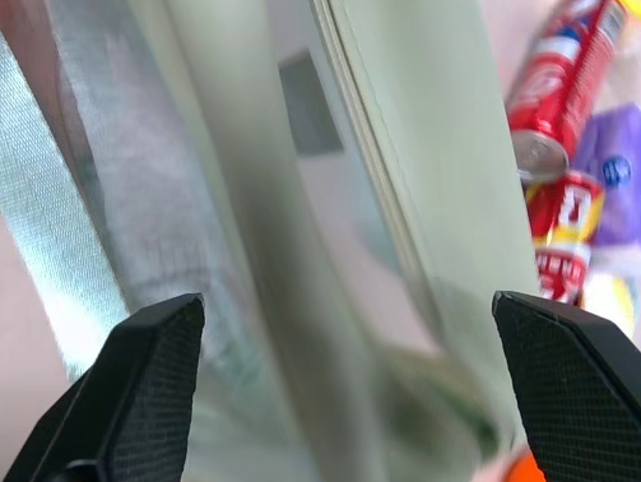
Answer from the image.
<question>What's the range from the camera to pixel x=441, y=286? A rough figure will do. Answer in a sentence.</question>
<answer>The estimated depth of pixel x=441, y=286 from the camera is 109 mm.</answer>
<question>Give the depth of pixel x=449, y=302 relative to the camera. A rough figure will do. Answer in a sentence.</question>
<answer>The image puts pixel x=449, y=302 at a depth of 109 mm.</answer>
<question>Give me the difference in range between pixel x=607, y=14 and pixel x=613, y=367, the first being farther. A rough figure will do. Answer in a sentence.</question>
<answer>The depth of pixel x=607, y=14 minus the depth of pixel x=613, y=367 comes out to 308 mm.</answer>
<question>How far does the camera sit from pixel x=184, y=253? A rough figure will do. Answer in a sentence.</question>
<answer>The distance from the camera to pixel x=184, y=253 is 110 mm.</answer>
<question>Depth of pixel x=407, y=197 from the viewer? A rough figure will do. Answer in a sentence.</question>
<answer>In this image, the depth of pixel x=407, y=197 is roughly 109 mm.</answer>
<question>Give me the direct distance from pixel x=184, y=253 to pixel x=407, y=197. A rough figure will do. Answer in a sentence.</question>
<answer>The direct distance between pixel x=184, y=253 and pixel x=407, y=197 works out to 50 mm.</answer>
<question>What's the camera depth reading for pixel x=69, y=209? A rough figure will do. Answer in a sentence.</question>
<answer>In camera coordinates, pixel x=69, y=209 has a depth of 100 mm.</answer>
